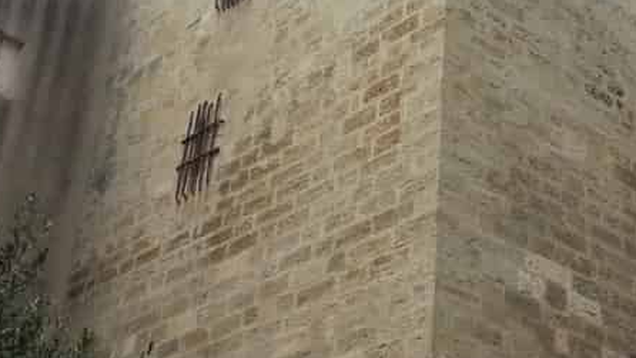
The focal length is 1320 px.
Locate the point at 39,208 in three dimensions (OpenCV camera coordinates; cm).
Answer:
(-243, 25, 1164)

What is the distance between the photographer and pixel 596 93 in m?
9.77

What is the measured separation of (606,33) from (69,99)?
16.8 feet

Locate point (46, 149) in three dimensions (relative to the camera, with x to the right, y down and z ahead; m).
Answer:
(-2.45, -0.28, 11.99)

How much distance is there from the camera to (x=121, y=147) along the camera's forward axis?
11766mm

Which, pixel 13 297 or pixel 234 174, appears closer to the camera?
pixel 13 297

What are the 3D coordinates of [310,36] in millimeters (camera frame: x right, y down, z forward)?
(-61, -1098, 10094)

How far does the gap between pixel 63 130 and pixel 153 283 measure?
239cm

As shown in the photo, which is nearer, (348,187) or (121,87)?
(348,187)

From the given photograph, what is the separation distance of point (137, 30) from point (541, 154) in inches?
191

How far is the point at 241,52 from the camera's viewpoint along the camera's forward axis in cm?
1081

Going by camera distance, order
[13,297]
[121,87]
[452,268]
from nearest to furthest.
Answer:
1. [13,297]
2. [452,268]
3. [121,87]

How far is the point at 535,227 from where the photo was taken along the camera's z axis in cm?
881

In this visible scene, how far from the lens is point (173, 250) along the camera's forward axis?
10.4 m

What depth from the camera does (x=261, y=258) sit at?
947 cm

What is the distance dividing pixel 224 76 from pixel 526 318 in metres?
3.66

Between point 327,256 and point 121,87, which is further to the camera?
point 121,87

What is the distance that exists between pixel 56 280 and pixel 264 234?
2860mm

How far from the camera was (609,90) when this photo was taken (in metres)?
9.91

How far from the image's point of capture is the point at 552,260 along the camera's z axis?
8825mm

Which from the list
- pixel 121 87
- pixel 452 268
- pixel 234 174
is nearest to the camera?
pixel 452 268

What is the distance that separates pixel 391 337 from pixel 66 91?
17.8ft

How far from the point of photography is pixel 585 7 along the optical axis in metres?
10.1
